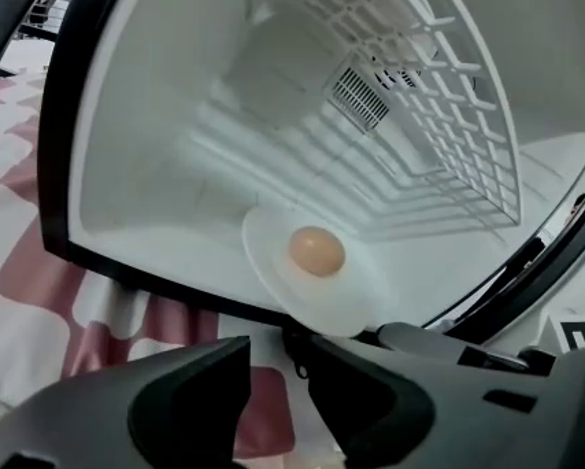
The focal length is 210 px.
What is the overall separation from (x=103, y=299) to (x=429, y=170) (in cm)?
43.8

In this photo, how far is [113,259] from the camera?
0.094 m

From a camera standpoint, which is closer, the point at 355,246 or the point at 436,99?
the point at 436,99

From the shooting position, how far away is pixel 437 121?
0.603 feet

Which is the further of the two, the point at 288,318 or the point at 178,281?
the point at 288,318

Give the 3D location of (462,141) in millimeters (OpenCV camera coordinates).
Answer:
(181, -98, 177)

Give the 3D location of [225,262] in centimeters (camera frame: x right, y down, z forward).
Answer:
(-4.8, 2.0, 14.2)

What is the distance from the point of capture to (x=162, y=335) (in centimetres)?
11.9

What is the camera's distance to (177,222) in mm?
132

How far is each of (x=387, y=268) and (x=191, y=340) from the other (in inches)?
11.53

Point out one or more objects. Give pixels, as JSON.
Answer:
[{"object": "egg", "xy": [317, 250]}, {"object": "white wire shelf", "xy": [418, 96]}, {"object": "plate", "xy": [359, 291]}]

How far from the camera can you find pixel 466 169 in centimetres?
21.8

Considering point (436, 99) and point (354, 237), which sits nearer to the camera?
point (436, 99)

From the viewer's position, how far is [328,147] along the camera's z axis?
27.9cm

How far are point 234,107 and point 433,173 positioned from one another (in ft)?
1.045

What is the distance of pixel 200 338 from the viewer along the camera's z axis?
0.450 feet

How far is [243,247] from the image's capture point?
6.36 inches

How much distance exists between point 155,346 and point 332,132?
303 millimetres
